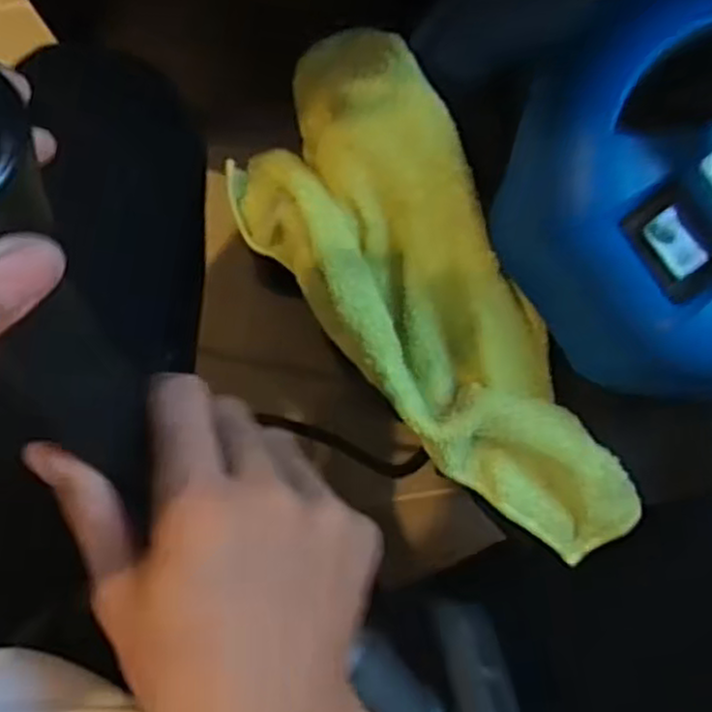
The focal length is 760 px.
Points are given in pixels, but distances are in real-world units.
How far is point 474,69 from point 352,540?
224 mm

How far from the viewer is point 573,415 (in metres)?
0.37

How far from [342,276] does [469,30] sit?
13.3 cm

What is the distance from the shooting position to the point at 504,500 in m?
0.38

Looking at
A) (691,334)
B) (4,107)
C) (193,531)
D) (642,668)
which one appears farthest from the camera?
(642,668)

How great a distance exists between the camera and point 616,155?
0.30m

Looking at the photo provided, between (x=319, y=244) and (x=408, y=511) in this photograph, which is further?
(x=408, y=511)

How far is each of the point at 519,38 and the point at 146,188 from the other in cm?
23.3

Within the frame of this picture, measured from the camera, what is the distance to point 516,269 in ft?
1.16

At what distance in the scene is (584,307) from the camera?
0.33 meters

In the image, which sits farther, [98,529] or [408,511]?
[408,511]

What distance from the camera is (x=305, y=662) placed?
259 mm

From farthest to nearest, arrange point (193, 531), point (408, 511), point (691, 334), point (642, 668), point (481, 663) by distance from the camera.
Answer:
point (408, 511) → point (642, 668) → point (481, 663) → point (691, 334) → point (193, 531)

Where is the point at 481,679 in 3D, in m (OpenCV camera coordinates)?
(0.057, 0.147, 0.347)

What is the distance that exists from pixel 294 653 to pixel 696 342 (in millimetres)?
201

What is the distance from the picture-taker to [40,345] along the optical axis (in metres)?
0.45

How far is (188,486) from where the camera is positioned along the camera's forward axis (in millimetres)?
253

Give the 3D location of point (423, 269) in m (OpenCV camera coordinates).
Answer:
(0.032, -0.041, 0.364)

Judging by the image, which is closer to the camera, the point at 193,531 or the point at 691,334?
the point at 193,531

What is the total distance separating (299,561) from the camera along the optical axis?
0.26 metres

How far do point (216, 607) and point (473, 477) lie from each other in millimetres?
168

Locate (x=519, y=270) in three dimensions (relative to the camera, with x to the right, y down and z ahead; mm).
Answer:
(75, -39, 352)

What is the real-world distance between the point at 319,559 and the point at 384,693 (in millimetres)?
94
